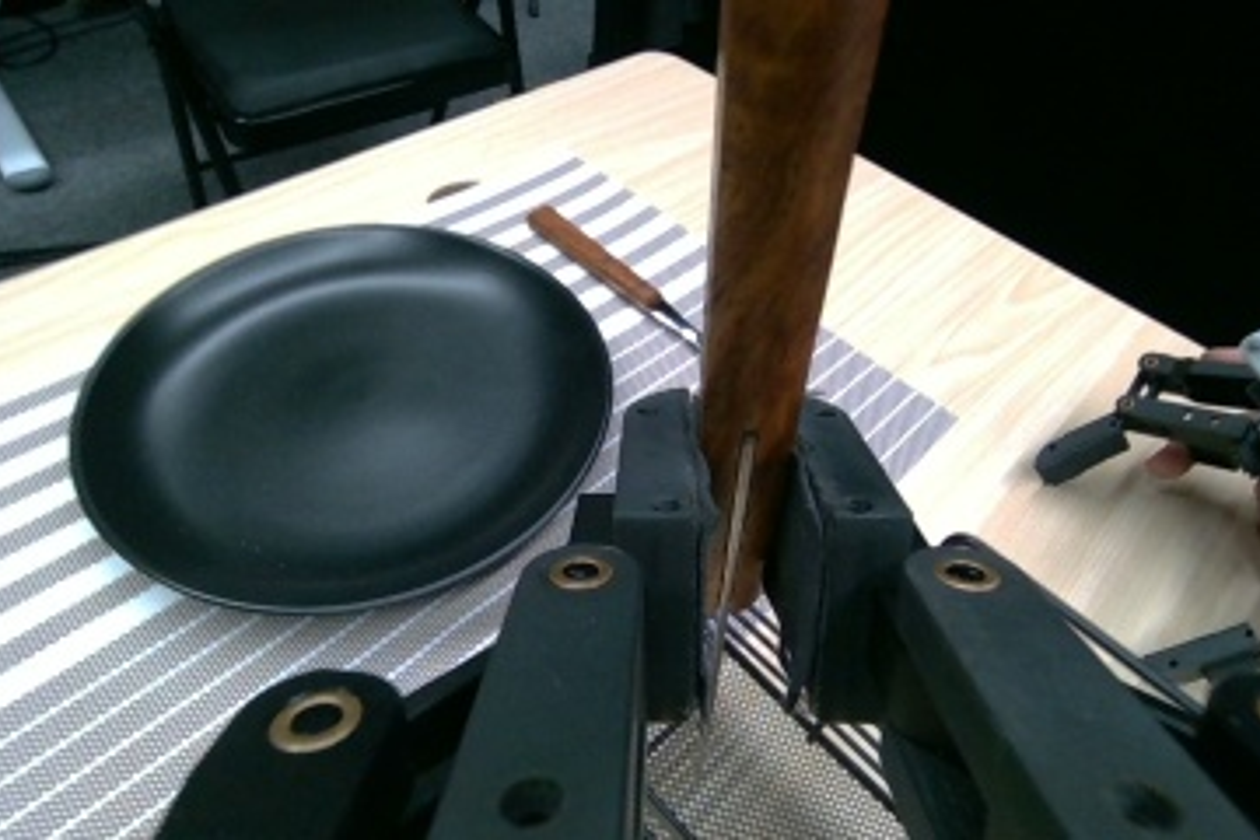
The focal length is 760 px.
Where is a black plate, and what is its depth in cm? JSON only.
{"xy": [344, 404], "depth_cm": 33.2}
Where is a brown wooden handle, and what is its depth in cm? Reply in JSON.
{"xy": [551, 225], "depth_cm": 42.3}
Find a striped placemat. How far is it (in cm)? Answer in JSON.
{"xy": [92, 673], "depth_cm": 25.6}
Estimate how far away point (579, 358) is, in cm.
34.4
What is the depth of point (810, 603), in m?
0.08
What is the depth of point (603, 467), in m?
0.33
